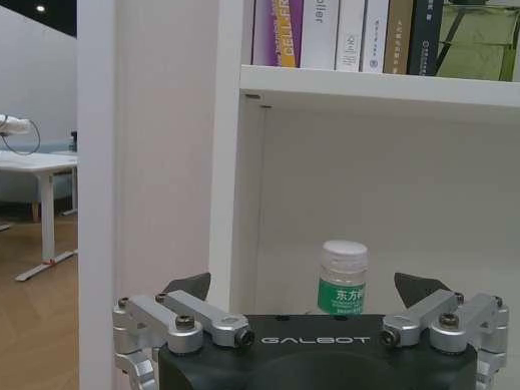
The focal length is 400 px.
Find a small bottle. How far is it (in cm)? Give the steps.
Position in the image: (345, 259)
Opposite edges: (320, 276), (365, 280)
Size in pixels = sqrt((365 - 320)^2 + (280 - 276)^2) = 45 px
True size: about 3.8 cm
Distance from the camera = focal length * true size / size in pixels = 400 * 3.8 / 45 = 33.8 cm
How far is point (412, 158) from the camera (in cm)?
53.4
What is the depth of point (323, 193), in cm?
54.4
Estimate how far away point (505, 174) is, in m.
0.532
